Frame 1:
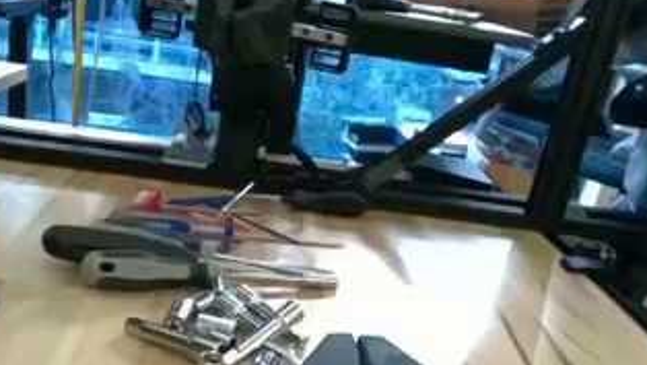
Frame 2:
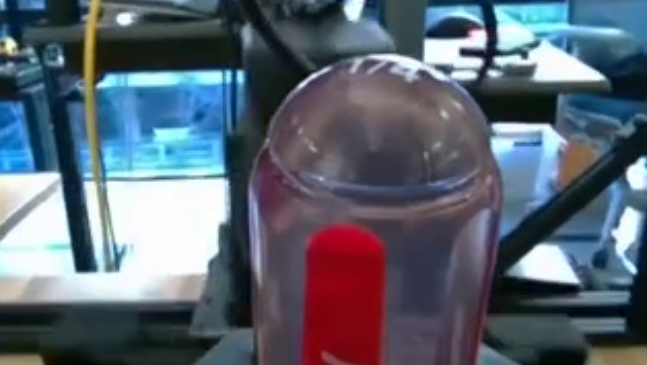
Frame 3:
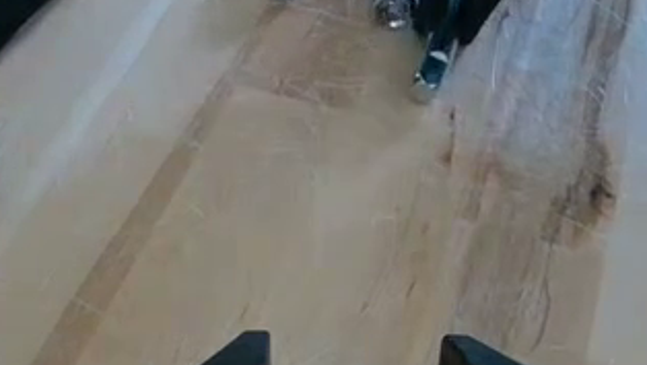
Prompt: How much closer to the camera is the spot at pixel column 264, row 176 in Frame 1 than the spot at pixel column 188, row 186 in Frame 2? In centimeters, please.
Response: 252.9 centimetres.

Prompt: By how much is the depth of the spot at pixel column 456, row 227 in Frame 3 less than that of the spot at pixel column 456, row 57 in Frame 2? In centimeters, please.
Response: 81.8 centimetres.

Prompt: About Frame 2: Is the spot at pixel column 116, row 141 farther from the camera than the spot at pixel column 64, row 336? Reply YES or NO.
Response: YES.

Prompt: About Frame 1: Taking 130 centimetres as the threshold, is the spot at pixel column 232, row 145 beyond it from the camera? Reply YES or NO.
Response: NO.

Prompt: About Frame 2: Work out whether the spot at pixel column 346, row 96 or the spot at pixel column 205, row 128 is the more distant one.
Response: The spot at pixel column 205, row 128.

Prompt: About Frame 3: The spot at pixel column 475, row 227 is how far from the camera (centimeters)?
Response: 20.6 centimetres.

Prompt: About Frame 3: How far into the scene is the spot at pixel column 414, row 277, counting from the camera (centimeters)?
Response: 19.7 centimetres.

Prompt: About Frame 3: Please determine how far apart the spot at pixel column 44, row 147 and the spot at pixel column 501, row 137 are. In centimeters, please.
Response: 15.8 centimetres.

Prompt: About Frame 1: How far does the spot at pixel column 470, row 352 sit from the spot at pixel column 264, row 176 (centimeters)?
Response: 35.1 centimetres.

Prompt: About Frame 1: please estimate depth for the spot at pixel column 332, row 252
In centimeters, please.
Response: 61.9 centimetres.

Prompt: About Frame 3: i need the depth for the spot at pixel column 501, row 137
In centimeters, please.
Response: 22.7 centimetres.

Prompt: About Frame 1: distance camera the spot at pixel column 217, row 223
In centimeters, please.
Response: 60.4 centimetres.

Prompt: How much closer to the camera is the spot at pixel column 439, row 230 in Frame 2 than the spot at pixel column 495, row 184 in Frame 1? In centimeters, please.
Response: 80.2 centimetres.

